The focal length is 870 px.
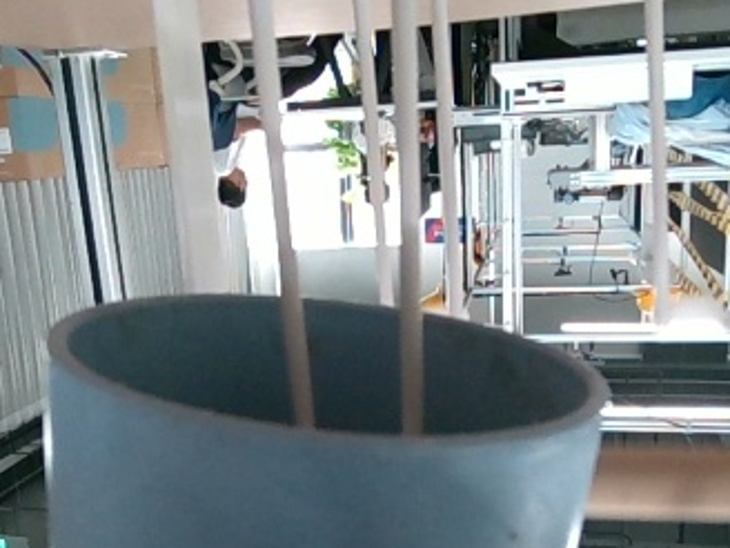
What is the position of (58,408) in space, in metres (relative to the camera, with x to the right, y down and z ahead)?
(-0.039, 0.017, 0.108)

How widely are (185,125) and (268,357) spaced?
57 mm

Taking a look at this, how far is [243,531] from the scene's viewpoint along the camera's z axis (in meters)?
0.096

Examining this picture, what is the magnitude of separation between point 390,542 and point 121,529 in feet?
0.109

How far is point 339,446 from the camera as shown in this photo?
3.68 inches

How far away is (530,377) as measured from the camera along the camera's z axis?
0.459 feet

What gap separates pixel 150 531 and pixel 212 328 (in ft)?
0.163

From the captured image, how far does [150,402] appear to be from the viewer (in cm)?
9.7

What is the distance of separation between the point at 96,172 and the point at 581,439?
85.4cm

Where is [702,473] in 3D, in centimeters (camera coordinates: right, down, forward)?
(6.5, 3.8, 16.2)

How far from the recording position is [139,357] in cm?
13.5

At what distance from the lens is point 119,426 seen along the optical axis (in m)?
0.099

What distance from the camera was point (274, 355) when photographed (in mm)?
152

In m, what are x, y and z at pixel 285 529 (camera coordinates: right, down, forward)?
(-0.009, 0.029, 0.095)

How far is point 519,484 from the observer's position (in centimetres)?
10.1

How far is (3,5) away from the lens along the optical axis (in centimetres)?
61.1
